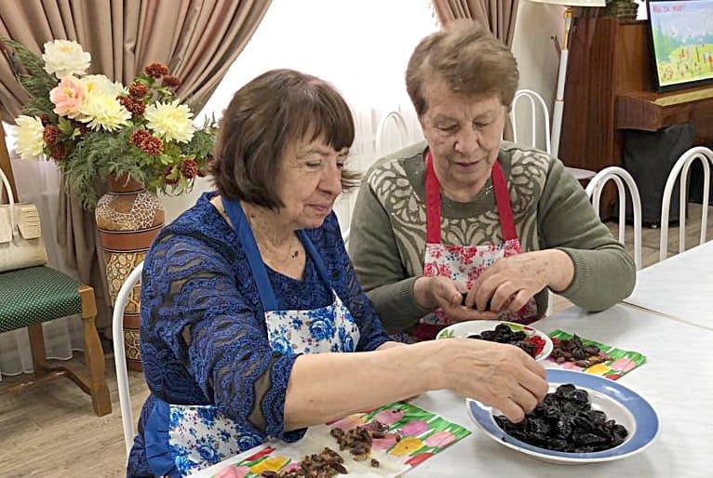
how wide would u say the elderly woman in green sweater at (475, 207) is
Answer:
0.51 m.
What's the 3D distance the pile of prunes at (566, 424) to the tulip-patterned placemat at (387, 450)?
Answer:
0.23 m.
distance camera the green knit sweater at (480, 223)
Answer:
2.14 m.
Check the length of the blue-rimmed plate at (599, 400).
Answer:
0.24 m.
Estimate how far the green knit sweater at (480, 223) lies from the blue-rimmed plate at (599, 400) in the physical scene.
Answer:
0.57 m.
The pile of prunes at (566, 424) length?
Answer:
0.17 m.
